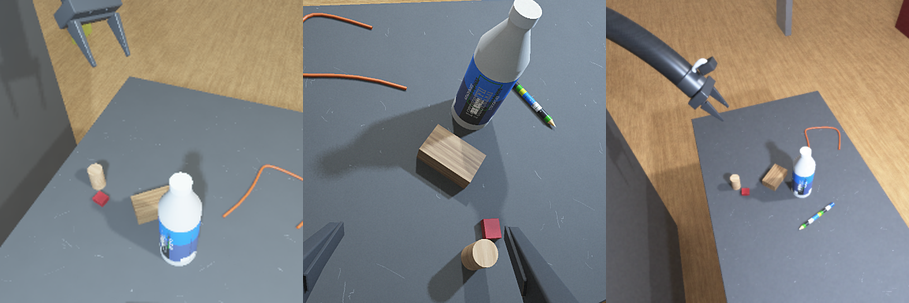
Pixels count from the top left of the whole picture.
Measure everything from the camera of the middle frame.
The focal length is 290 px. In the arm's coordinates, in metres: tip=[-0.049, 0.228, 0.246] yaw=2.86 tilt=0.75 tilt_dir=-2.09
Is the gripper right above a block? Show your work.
Block: pixel (491, 229)
Where the gripper would land if lowered vertically: (392, 267)
Offset right in the image ≈ 0.117 m
Offset up in the image ≈ 0.048 m
Image right, in the arm's axes = (cos(yaw), sin(yaw)) = (cos(2.86), sin(2.86)) = (-0.961, 0.278)
Image up, in the arm's axes = (-sin(yaw), cos(yaw)) = (-0.278, -0.961)
Move = offset right × image right + offset up × image up = 0.117 × (-0.961, 0.278) + 0.048 × (-0.278, -0.961) = (-0.126, -0.014) m
Target = tip + move = (-0.049, 0.228) + (-0.126, -0.014) = (-0.175, 0.214) m
Length of the move = √((-0.126)² + (-0.014)²) = 0.127 m
Lined up (within 0.02 m)? 0.127 ≥ 0.02, so no
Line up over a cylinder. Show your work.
Cylinder: pixel (479, 254)
Where the gripper would land if lowered vertically: (392, 267)
Offset right in the image ≈ 0.089 m
Offset up in the image ≈ 0.013 m
Image right, in the arm's axes = (cos(yaw), sin(yaw)) = (cos(2.86), sin(2.86)) = (-0.961, 0.278)
Image up, in the arm's axes = (-sin(yaw), cos(yaw)) = (-0.278, -0.961)
Move = offset right × image right + offset up × image up = 0.089 × (-0.961, 0.278) + 0.013 × (-0.278, -0.961) = (-0.089, 0.012) m
Target = tip + move = (-0.049, 0.228) + (-0.089, 0.012) = (-0.138, 0.240) m
Length of the move = √((-0.089)² + 0.012²) = 0.090 m
Lined up already (within 0.02 m)? 0.090 ≥ 0.02, so no
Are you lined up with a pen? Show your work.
Pen: pixel (534, 103)
Where the gripper would land if lowered vertically: (392, 267)
Offset right in the image ≈ 0.204 m
Offset up in the image ≈ 0.257 m
Image right, in the arm's axes = (cos(yaw), sin(yaw)) = (cos(2.86), sin(2.86)) = (-0.961, 0.278)
Image up, in the arm's axes = (-sin(yaw), cos(yaw)) = (-0.278, -0.961)
Move = offset right × image right + offset up × image up = 0.204 × (-0.961, 0.278) + 0.257 × (-0.278, -0.961) = (-0.267, -0.190) m
Target = tip + move = (-0.049, 0.228) + (-0.267, -0.190) = (-0.316, 0.038) m
Length of the move = √((-0.267)² + (-0.190)²) = 0.328 m
Lined up (within 0.02 m)? 0.328 ≥ 0.02, so no
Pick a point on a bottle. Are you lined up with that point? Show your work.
Bottle: pixel (495, 66)
Where the gripper would land if lowered vertically: (392, 267)
Offset right in the image ≈ 0.084 m
Offset up in the image ≈ 0.200 m
Image right, in the arm's axes = (cos(yaw), sin(yaw)) = (cos(2.86), sin(2.86)) = (-0.961, 0.278)
Image up, in the arm's axes = (-sin(yaw), cos(yaw)) = (-0.278, -0.961)
Move = offset right × image right + offset up × image up = 0.084 × (-0.961, 0.278) + 0.200 × (-0.278, -0.961) = (-0.136, -0.169) m
Target = tip + move = (-0.049, 0.228) + (-0.136, -0.169) = (-0.185, 0.059) m
Length of the move = √((-0.136)² + (-0.169)²) = 0.217 m
Lined up (within 0.02 m)? 0.217 ≥ 0.02, so no
